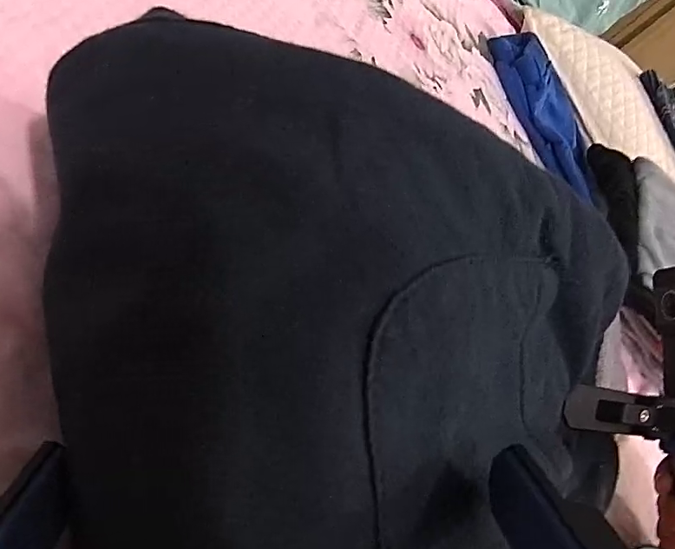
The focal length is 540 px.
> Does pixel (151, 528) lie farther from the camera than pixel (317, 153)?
No
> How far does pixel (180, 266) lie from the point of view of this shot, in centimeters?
9.1
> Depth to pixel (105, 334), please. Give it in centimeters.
9.2
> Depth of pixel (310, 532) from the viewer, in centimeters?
8.4
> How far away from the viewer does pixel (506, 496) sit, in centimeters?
10.0
